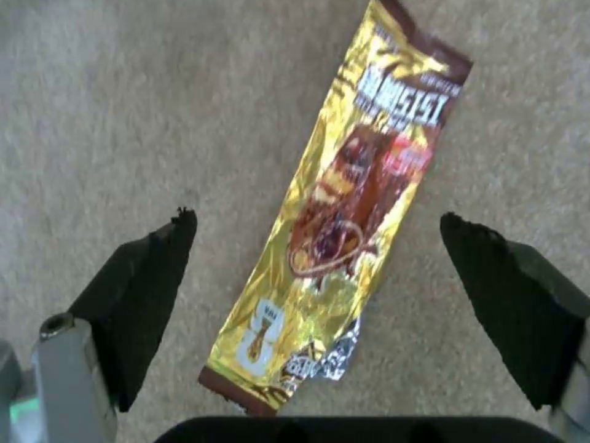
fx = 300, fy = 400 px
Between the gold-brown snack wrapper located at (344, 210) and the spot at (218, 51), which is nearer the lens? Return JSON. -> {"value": "gold-brown snack wrapper located at (344, 210)"}
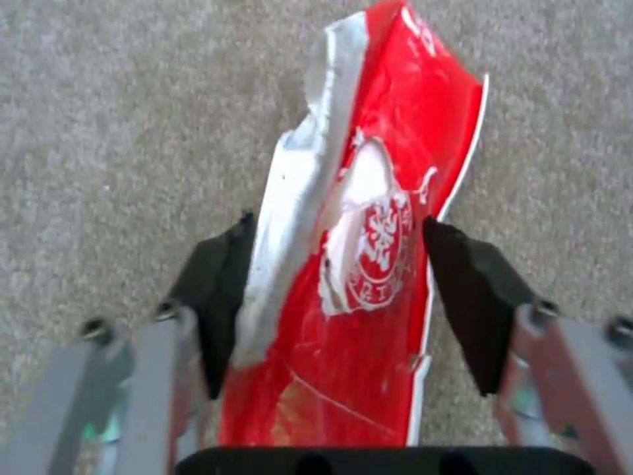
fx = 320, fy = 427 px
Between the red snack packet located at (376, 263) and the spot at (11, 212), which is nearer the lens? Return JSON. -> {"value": "red snack packet located at (376, 263)"}
